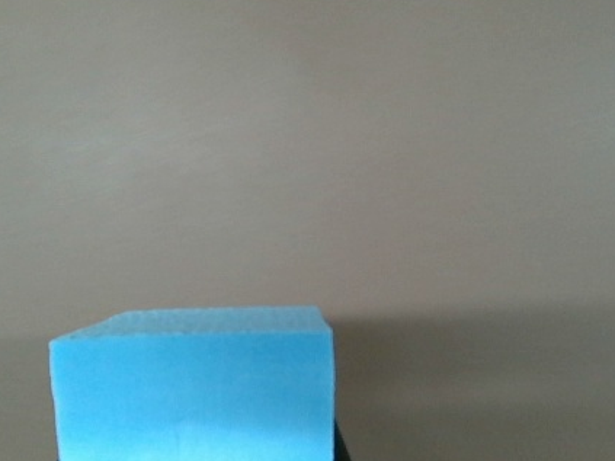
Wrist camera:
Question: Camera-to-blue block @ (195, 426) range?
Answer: About 4.3 inches

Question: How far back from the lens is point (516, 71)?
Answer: About 11.7 inches

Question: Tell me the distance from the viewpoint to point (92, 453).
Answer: About 4.3 inches

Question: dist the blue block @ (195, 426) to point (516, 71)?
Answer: About 10.1 inches

